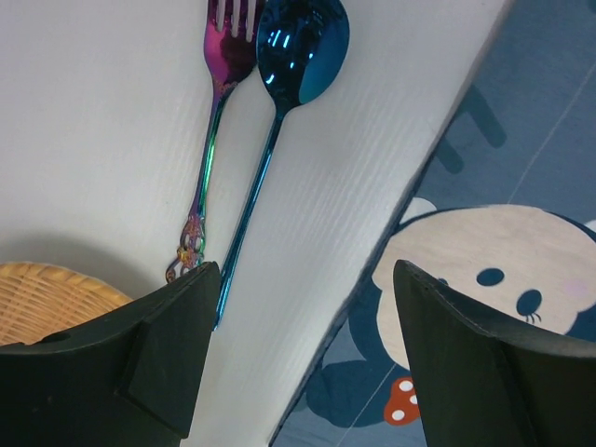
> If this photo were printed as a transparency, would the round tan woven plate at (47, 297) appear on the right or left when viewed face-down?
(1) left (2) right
(2)
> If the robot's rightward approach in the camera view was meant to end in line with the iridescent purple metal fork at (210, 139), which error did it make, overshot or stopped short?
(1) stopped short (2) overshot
(2)
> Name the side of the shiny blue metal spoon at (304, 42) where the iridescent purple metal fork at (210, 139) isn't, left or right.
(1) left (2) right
(2)
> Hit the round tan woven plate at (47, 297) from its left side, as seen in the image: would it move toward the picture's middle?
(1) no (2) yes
(2)
